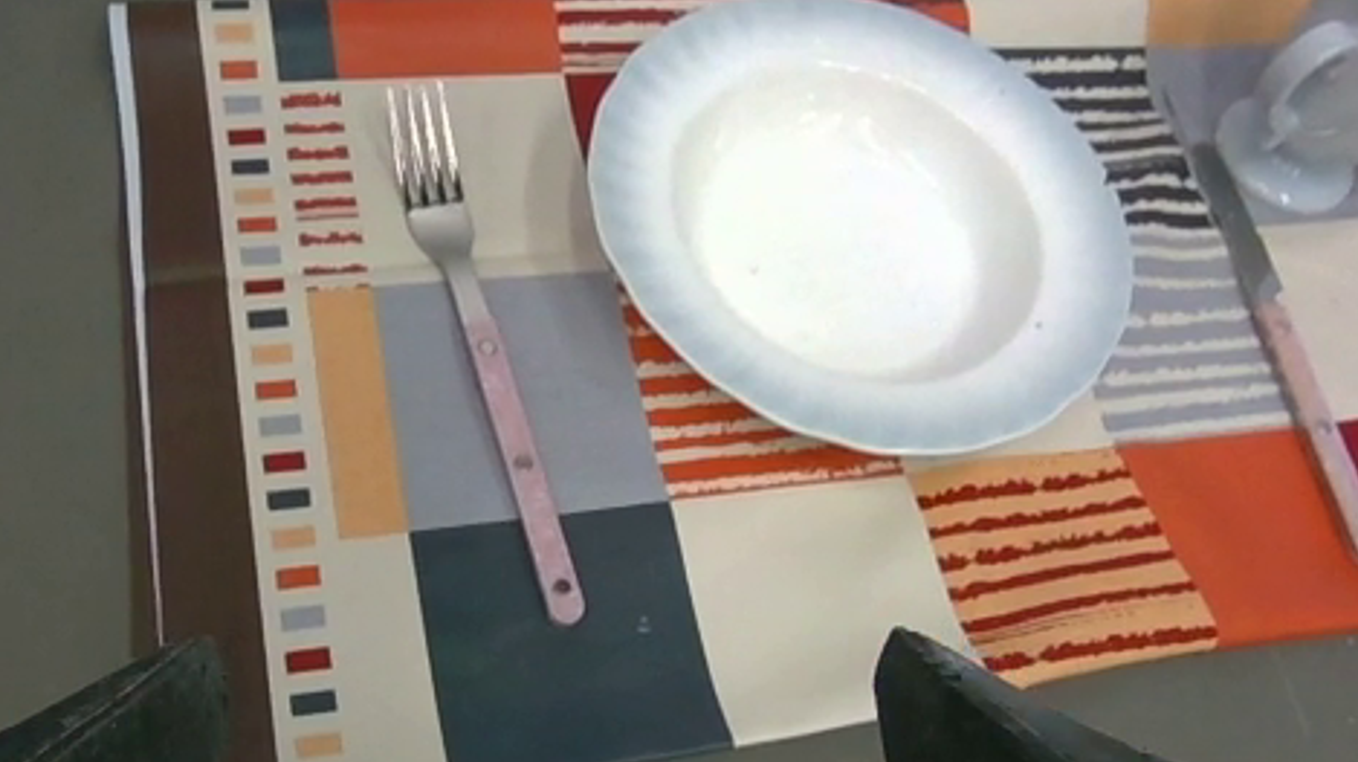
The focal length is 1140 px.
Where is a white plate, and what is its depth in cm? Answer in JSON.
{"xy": [855, 215], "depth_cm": 44.8}
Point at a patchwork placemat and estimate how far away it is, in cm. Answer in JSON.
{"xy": [328, 525], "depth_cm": 38.0}
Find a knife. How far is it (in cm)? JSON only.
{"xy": [1261, 285], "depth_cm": 47.8}
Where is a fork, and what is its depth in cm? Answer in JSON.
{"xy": [429, 186], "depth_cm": 43.6}
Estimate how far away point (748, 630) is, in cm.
38.5
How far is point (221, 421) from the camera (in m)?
0.389
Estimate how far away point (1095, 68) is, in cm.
50.9
